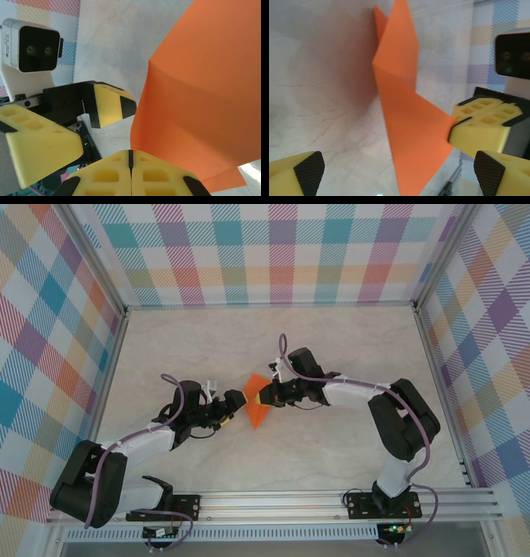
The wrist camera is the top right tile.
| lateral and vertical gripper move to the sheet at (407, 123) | 0.7cm to the right / 0.8cm up. |
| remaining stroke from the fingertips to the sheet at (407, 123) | 2.4cm. |
